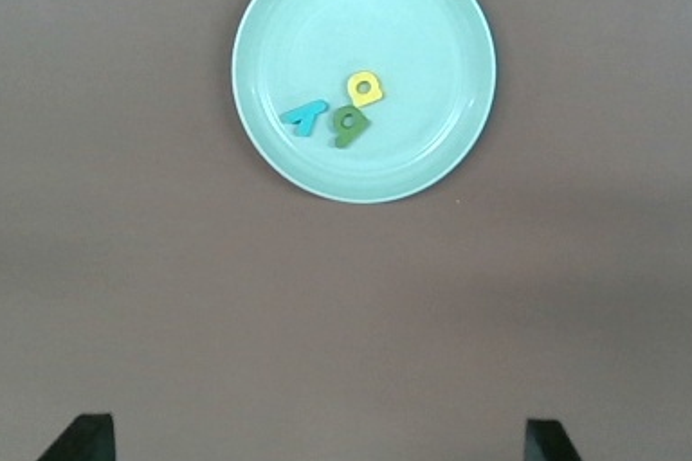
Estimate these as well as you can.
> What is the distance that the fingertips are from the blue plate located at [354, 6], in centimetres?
41.6 centimetres
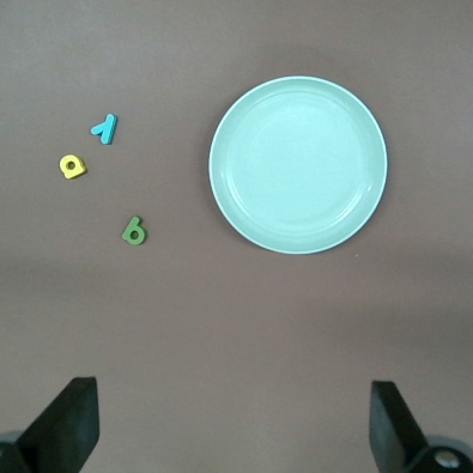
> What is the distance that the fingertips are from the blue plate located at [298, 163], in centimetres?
39.6 centimetres
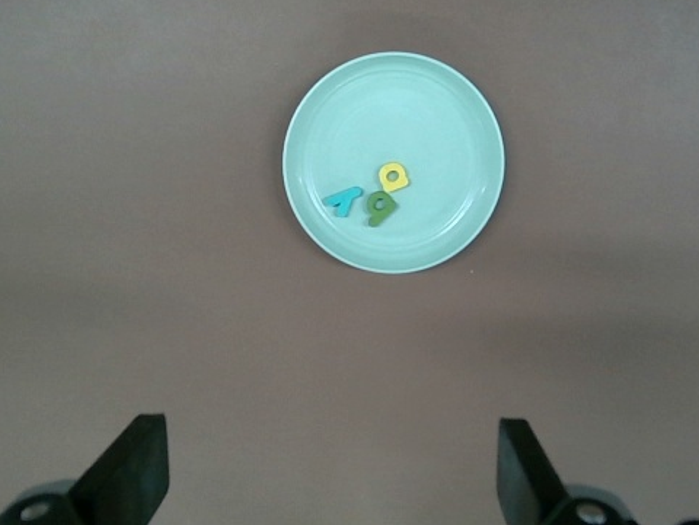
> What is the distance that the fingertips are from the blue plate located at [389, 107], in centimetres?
38.9 centimetres
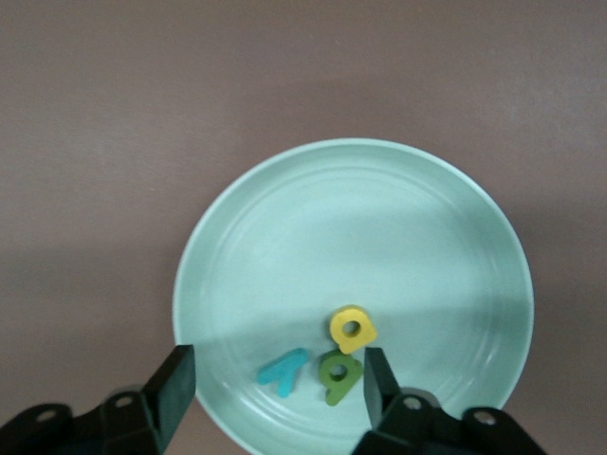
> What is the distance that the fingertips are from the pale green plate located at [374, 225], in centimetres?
9.5 centimetres
